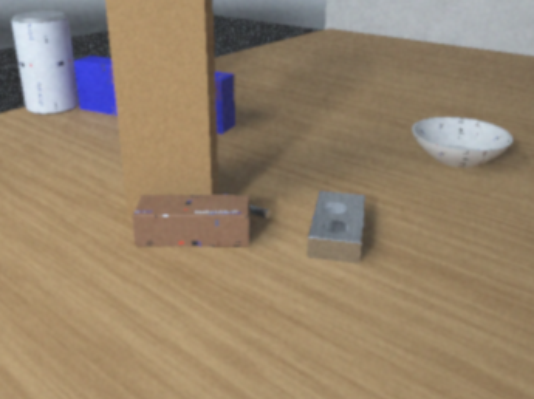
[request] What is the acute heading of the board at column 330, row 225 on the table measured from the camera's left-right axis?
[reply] 79 degrees
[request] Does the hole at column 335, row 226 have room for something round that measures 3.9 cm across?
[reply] no
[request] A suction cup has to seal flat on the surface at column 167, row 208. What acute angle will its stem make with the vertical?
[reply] 1 degree
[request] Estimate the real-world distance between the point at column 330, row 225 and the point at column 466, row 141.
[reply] 25.0 cm
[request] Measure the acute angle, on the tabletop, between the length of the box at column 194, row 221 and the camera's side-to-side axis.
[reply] 0 degrees
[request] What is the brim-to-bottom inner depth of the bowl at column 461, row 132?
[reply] 2.4 cm
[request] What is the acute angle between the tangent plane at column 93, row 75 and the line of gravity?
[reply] 0 degrees
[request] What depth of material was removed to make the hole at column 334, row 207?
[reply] 0.4 cm
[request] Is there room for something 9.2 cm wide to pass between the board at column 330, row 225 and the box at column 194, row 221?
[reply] no
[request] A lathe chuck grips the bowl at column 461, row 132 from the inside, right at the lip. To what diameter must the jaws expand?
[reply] 9.1 cm
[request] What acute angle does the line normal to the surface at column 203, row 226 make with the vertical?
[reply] 90 degrees
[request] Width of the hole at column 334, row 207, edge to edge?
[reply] 1.9 cm
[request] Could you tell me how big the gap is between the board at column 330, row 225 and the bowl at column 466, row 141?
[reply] 11.8 cm
